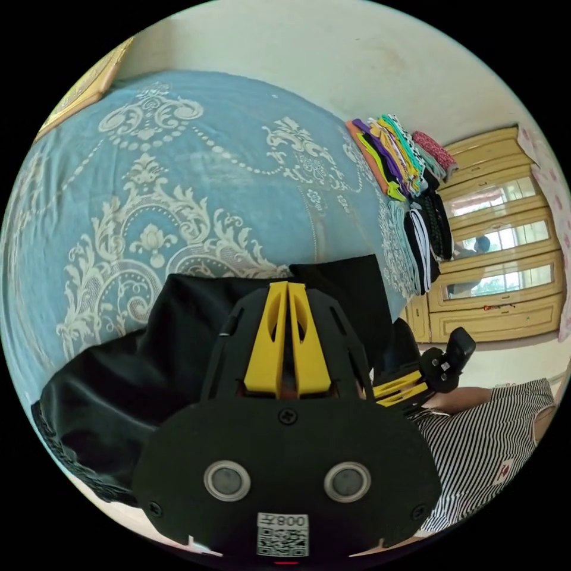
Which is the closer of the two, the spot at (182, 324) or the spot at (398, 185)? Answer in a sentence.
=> Of the spot at (182, 324) and the spot at (398, 185), nearest the camera position is the spot at (182, 324).
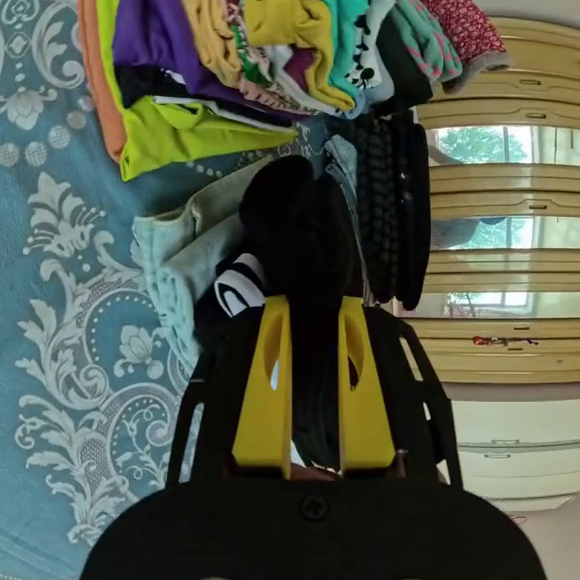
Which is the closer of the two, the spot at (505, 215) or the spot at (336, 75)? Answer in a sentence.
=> Of the spot at (505, 215) and the spot at (336, 75), nearest the camera position is the spot at (336, 75).
